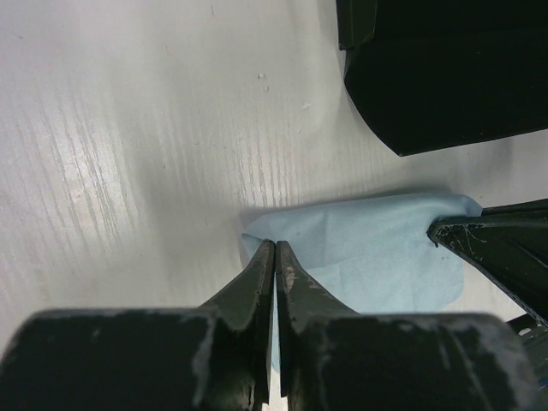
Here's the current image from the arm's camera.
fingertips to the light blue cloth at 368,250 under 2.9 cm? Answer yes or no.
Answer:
no
